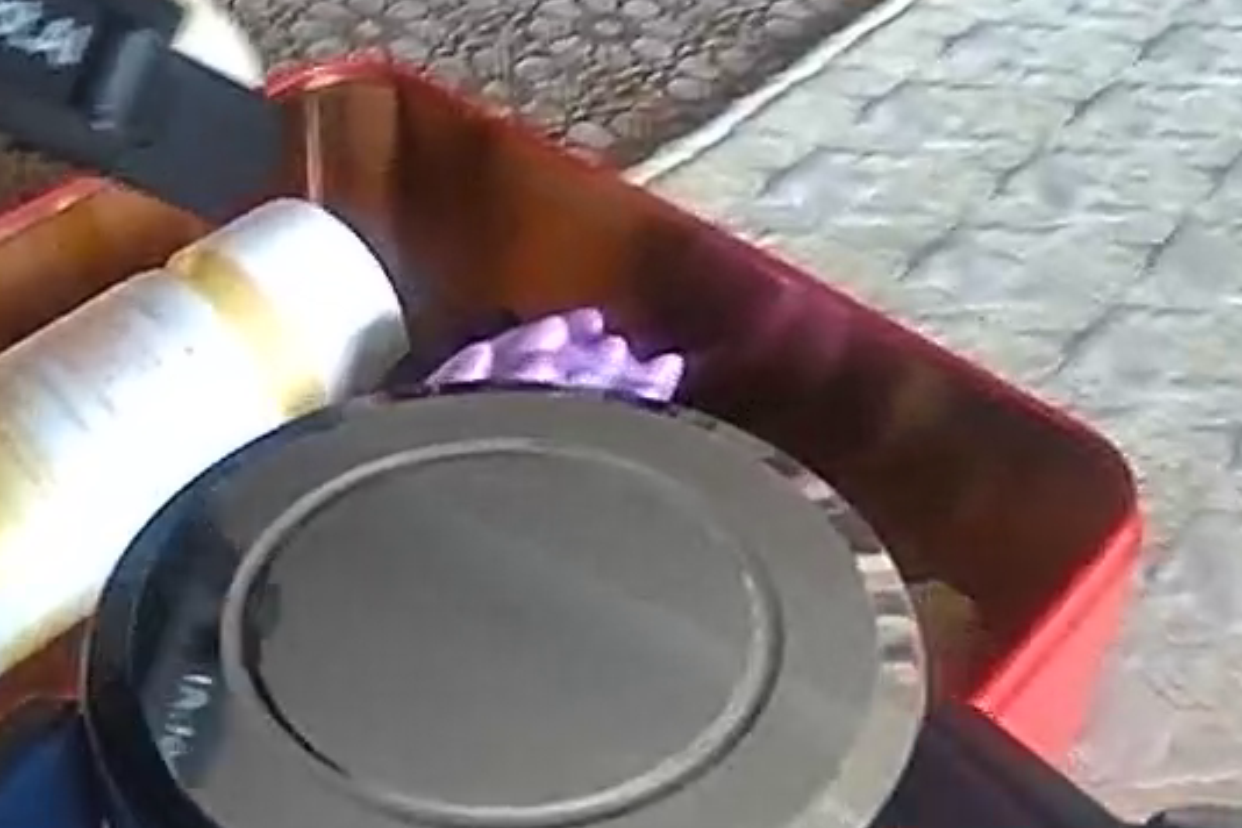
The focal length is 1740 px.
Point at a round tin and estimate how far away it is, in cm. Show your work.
Position in the image: (515, 722)
Endpoints: (94, 761), (908, 761)
Apparent size = 908 - 94 = 814 px
Physical size: about 5.6 cm
Distance from the camera = focal length * physical size / apparent size = 1740 * 5.6 / 814 = 12.0 cm
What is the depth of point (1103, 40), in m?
0.473
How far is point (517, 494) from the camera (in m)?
0.134
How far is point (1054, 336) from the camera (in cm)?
37.0
